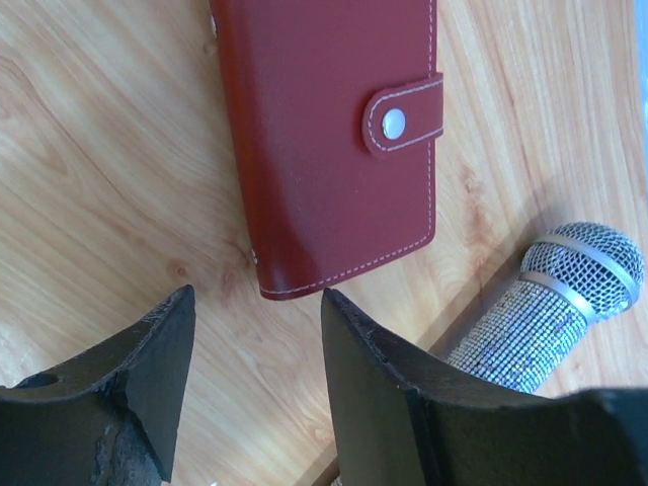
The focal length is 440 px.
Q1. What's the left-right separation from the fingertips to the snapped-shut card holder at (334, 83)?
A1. 0.9 inches right

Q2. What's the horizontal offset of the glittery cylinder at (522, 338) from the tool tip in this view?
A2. 4.9 inches right

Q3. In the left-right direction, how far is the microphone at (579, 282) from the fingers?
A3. 5.9 inches right

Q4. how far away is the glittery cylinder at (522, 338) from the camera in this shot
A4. 8.0 inches

